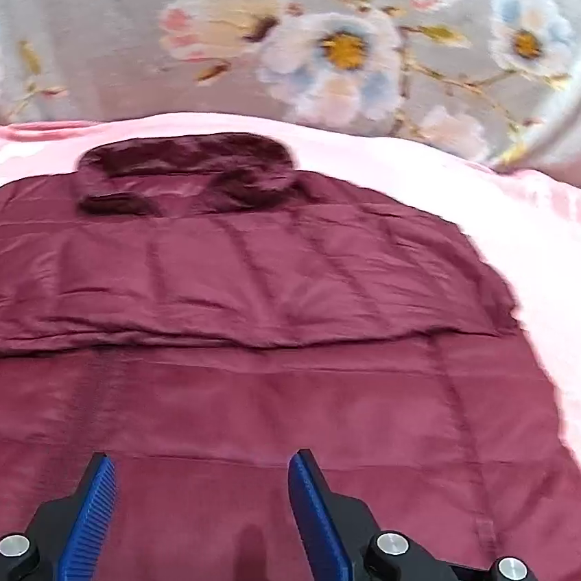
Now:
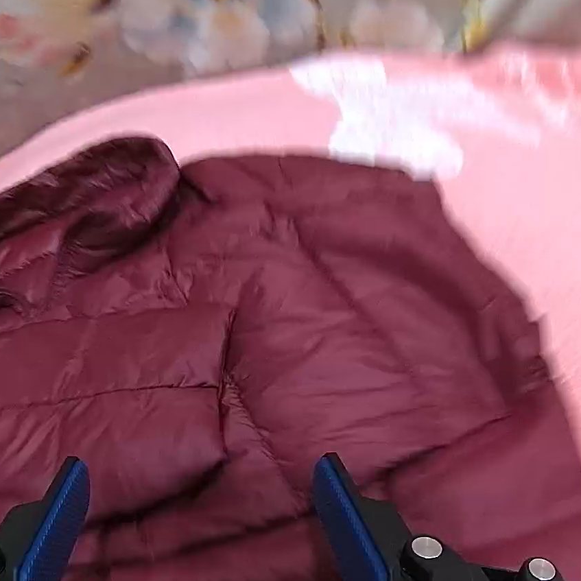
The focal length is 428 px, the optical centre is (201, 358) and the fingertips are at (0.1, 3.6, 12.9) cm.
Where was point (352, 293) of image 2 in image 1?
[412, 257]
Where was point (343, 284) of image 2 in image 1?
[406, 252]
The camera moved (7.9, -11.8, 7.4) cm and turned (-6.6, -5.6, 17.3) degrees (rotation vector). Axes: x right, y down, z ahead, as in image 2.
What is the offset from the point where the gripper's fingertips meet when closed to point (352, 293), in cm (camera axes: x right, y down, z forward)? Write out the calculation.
In image 1: (412, 257)
Lens distortion: too large to triangulate
Depth by eye ~ 16.6 cm
Right of the camera ~ 6.2 cm
Down from the camera ~ -2.6 cm
Offset = (right, down, depth) - fingertips = (6.2, -2.6, 16.6) - (0.1, 3.6, 12.9) = (6.1, -6.2, 3.7) cm
Between the fingers? no
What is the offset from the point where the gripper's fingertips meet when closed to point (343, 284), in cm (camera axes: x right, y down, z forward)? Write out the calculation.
In image 1: (406, 252)
Lens distortion: too large to triangulate
Depth by eye ~ 17.0 cm
Right of the camera ~ 5.9 cm
Down from the camera ~ -3.1 cm
Offset = (right, down, depth) - fingertips = (5.9, -3.1, 17.0) - (0.1, 3.6, 12.9) = (5.8, -6.7, 4.1) cm
Between the fingers? no
